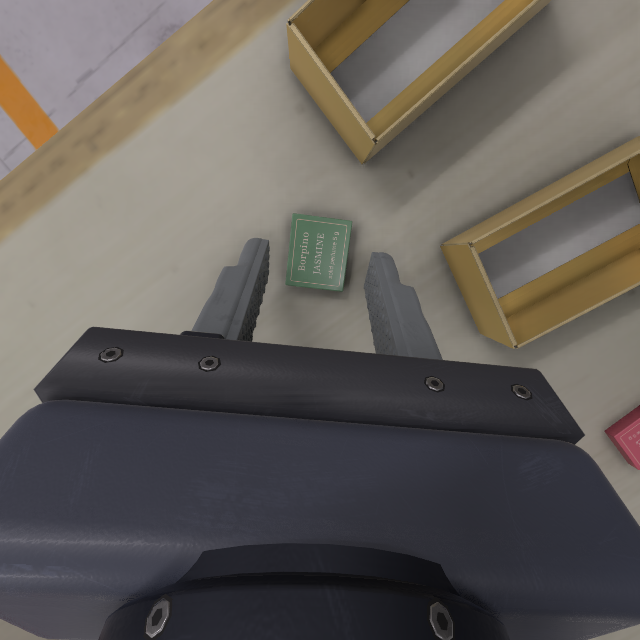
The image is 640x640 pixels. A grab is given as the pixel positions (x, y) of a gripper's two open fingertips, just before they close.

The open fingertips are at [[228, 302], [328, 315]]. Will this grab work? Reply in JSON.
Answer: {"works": false, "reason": "misses"}

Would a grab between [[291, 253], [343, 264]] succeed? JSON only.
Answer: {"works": false, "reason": "too_narrow"}

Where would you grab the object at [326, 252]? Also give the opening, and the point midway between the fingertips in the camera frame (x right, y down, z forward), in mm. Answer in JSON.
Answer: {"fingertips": [[268, 250], [367, 257]], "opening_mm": 55, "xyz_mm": [-1, -36, 181]}

